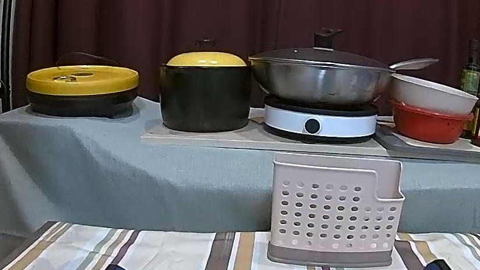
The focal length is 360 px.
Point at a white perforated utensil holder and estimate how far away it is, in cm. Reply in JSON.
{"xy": [336, 208], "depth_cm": 47.3}
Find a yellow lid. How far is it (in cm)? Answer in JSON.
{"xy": [61, 80], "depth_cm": 68.3}
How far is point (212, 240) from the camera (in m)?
0.551
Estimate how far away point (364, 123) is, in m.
0.720
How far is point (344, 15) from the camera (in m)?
1.048
